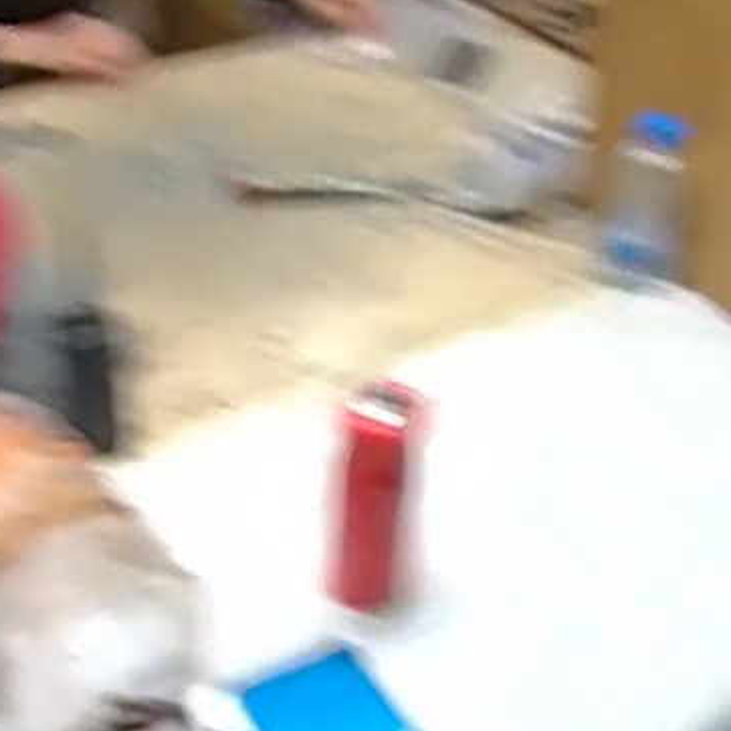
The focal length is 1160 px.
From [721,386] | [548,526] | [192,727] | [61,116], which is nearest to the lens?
[192,727]

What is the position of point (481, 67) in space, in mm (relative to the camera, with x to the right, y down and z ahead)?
(165, -416, 1690)

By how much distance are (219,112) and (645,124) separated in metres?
0.617

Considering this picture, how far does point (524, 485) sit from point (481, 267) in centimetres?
38.4

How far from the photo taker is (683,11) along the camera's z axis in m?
1.195

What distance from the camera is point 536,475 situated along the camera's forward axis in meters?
1.018

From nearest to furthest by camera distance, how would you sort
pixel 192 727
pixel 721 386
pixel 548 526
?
1. pixel 192 727
2. pixel 548 526
3. pixel 721 386

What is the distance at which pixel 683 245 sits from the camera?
4.210 ft

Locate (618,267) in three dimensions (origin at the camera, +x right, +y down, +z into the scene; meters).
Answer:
(0.280, -0.105, 1.292)

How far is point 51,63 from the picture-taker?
154.6 cm

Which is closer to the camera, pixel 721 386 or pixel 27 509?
pixel 27 509

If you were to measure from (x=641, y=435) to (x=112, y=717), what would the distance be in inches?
21.68

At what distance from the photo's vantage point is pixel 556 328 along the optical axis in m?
1.162

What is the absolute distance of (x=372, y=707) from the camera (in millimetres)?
778

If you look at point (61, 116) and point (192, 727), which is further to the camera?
point (61, 116)

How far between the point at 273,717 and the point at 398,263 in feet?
2.223

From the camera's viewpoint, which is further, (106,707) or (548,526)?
(548,526)

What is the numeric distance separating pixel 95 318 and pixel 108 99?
72.2cm

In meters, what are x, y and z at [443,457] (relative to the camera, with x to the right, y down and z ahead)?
(0.069, 0.083, 1.023)

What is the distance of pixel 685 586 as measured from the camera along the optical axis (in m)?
0.923

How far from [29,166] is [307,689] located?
30.89 inches

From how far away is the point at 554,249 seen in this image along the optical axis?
1.346 meters

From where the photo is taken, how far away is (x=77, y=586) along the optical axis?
2.332 feet
